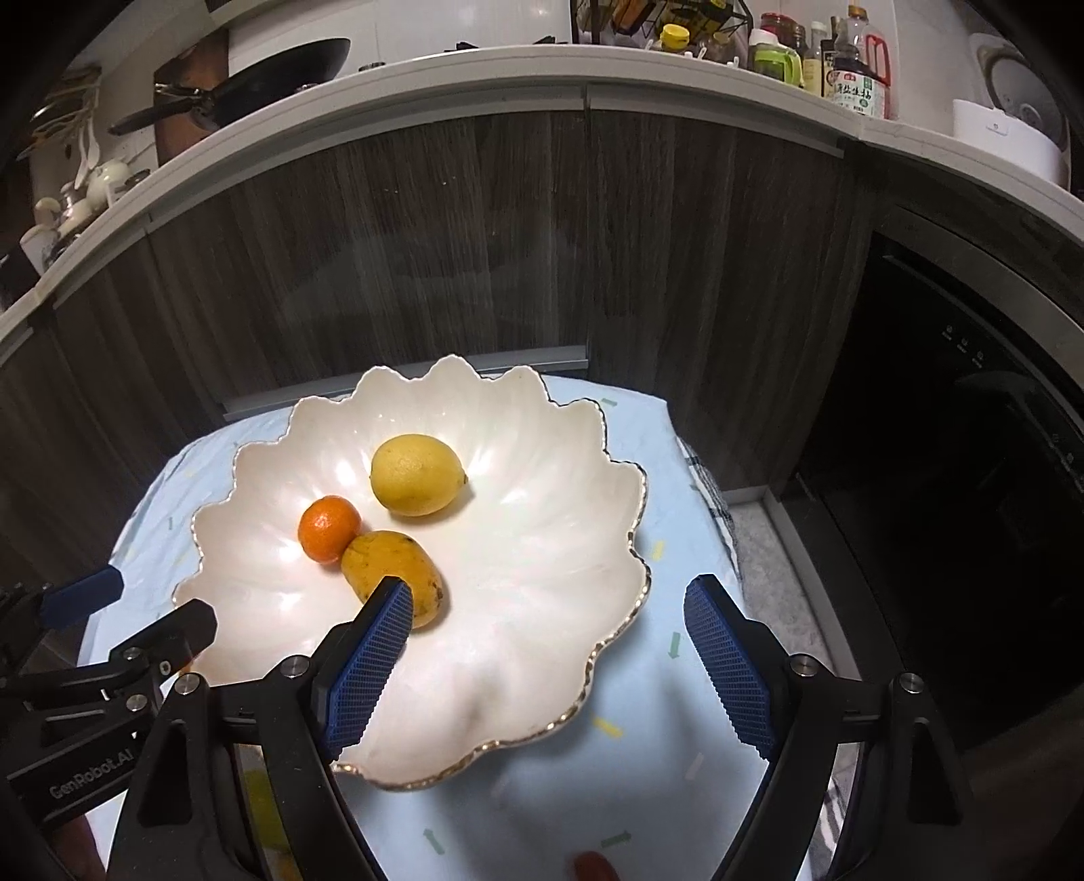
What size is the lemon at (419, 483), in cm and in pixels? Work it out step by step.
True size ≈ 5.4 cm
Opposite edges: (396, 436), (434, 511)
Size in the image = sqrt((434 - 396)^2 + (511 - 436)^2) = 84 px
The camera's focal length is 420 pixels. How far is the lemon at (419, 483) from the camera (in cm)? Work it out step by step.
Depth = focal length * true size / size in the image = 420 * 5.4 / 84 = 27.0 cm
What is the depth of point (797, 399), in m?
0.64
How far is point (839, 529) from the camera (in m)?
0.58
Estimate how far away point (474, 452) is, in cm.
30.5
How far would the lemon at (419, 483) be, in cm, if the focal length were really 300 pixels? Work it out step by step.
Depth = focal length * true size / size in the image = 300 * 5.4 / 84 = 19.3 cm
